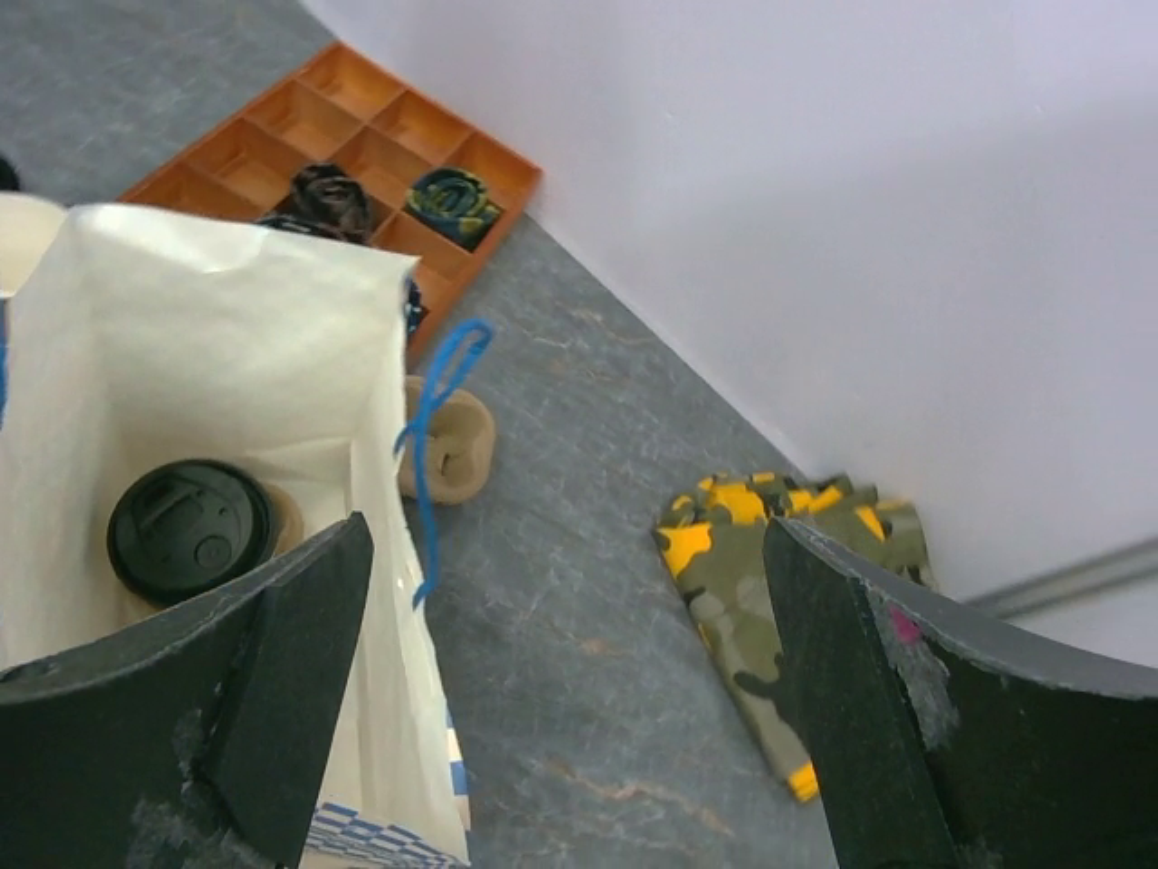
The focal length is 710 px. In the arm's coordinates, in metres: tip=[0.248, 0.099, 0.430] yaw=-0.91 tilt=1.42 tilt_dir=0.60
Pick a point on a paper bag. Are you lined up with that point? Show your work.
Paper bag: at (174, 335)
Spot straight below the gripper: (329, 764)
Gap right in the image ≈ -0.133 m
Gap up in the image ≈ 0.184 m
Image right, in the arm's axes = (cos(yaw), sin(yaw)) = (cos(-0.91), sin(-0.91)) = (0.614, -0.790)
Image up, in the arm's axes = (-sin(yaw), cos(yaw)) = (0.790, 0.614)
Move = gap right × image right + gap up × image up = -0.133 × (0.614, -0.790) + 0.184 × (0.790, 0.614) = (0.064, 0.218) m
New position = tip + move = (0.248, 0.099) + (0.064, 0.218) = (0.312, 0.317) m
Length of the move = √(0.064² + 0.218²) = 0.227 m
Lined up (within 0.02 m)? 0.227 ≥ 0.02, so no
